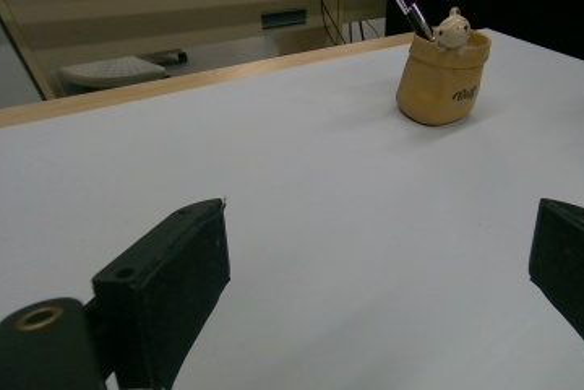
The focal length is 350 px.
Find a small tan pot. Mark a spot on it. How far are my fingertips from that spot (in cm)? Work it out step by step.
Where the fingertips would meet: at (372, 217), depth ≈ 11.4 cm
Small tan pot: at (438, 86), depth ≈ 33.3 cm
Forward = object depth - fingertip depth = 33.3 - 11.4 = 21.9 cm
Right of the fingertips ≈ 8.1 cm
Down from the fingertips ≈ -10.9 cm
Distance = sqrt(forward^2 + right^2 + down^2) = sqrt(21.9^2 + 8.1^2 + (-10.9)^2) = 25.8 cm
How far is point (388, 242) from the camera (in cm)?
23.6
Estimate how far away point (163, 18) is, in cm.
126.5
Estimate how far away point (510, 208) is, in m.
0.269
